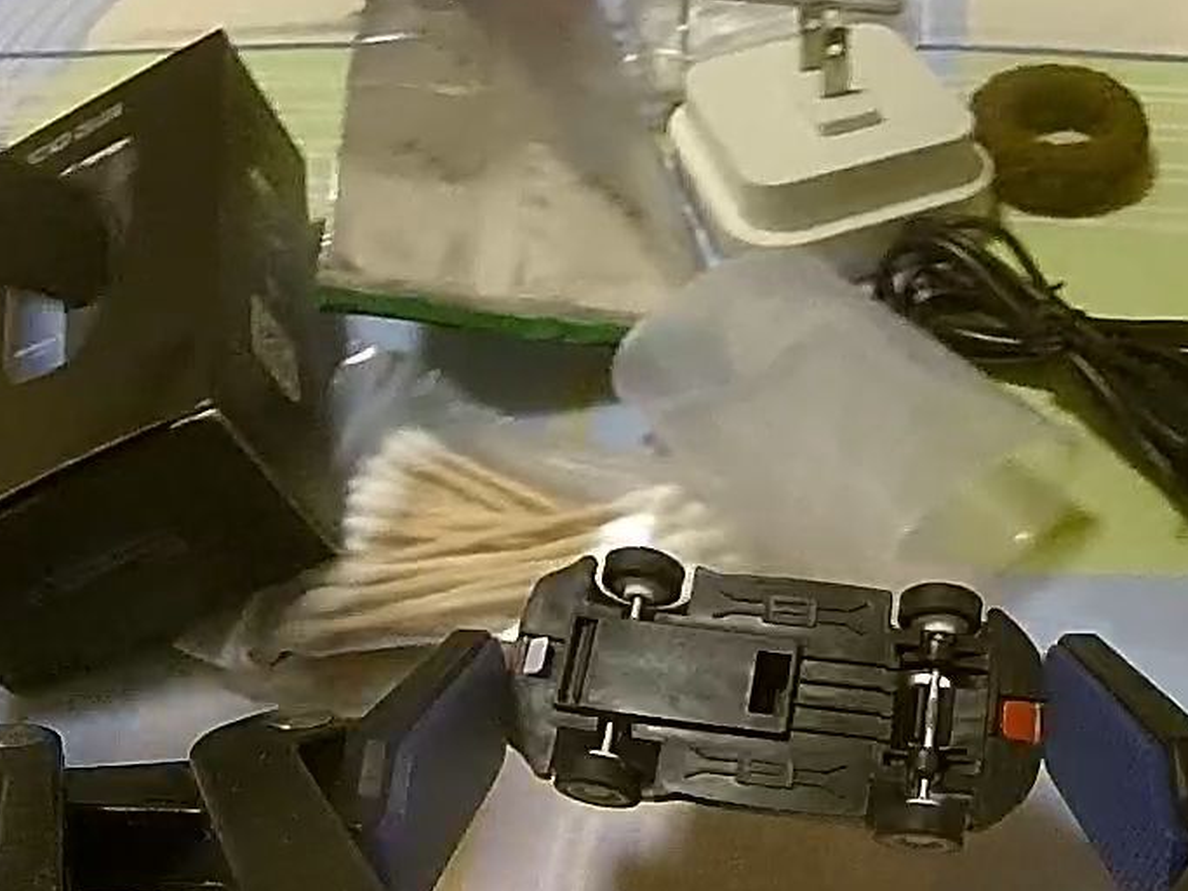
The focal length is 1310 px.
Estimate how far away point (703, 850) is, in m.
0.19
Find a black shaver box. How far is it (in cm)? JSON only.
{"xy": [115, 362], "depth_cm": 19.6}
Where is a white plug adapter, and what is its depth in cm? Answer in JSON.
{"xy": [830, 155], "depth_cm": 27.3}
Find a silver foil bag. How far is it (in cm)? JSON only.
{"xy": [482, 138], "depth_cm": 26.2}
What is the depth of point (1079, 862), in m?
0.19
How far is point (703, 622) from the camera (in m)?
0.14
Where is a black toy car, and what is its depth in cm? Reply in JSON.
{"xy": [780, 693], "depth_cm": 13.0}
